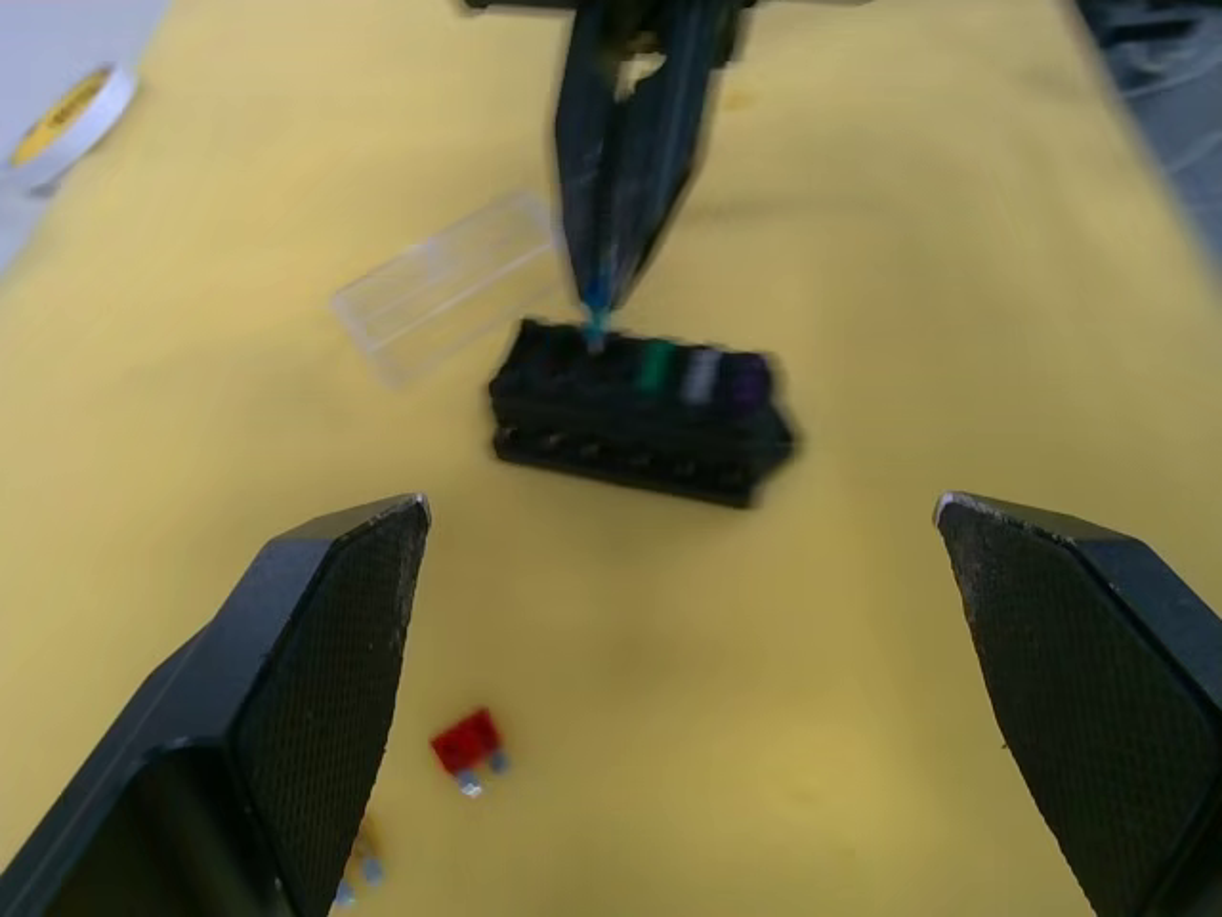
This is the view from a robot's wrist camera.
Q1. What's the range from the camera to the red fuse? Measure in cm. Reply in plain English.
A1. Approximately 21.4 cm.

Q2. What's the range from the camera to the box? Measure in cm. Reply in plain English.
A2. Approximately 22.5 cm.

Q3. Give the true size of the box along its longest axis. Measure in cm. Reply in plain English.
A3. I'd guess 10.1 cm.

Q4. In the real world, how wide is the box? Measure in cm. Reply in plain English.
A4. About 4.8 cm.

